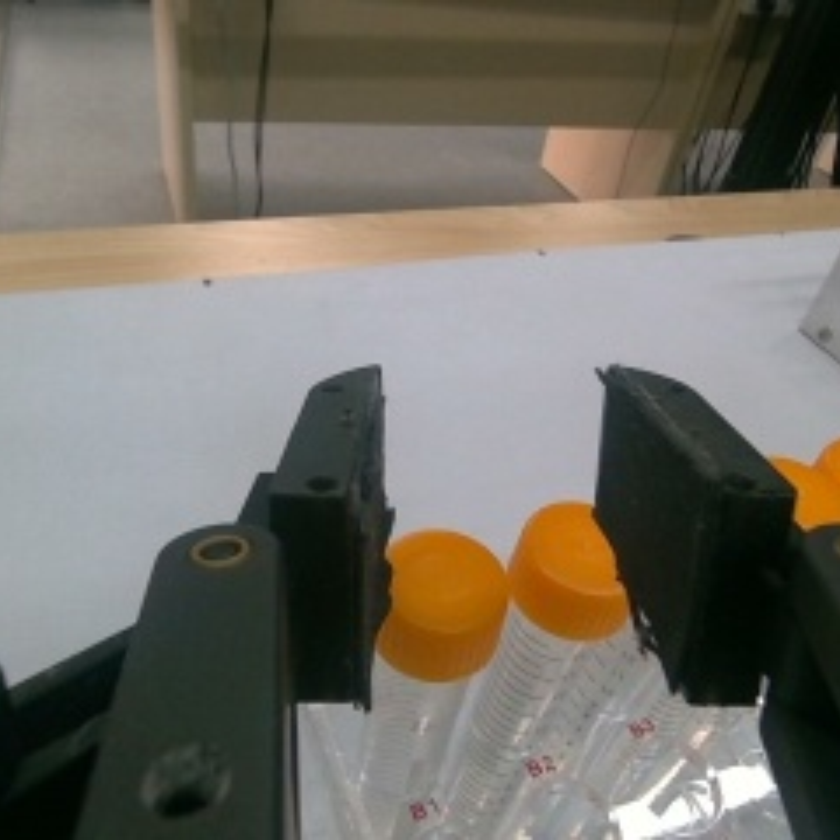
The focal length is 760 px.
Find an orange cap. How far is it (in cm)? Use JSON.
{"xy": [568, 589], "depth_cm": 11.6}
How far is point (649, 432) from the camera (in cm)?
9.2
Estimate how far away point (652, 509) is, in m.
0.090
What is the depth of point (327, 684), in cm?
8.3
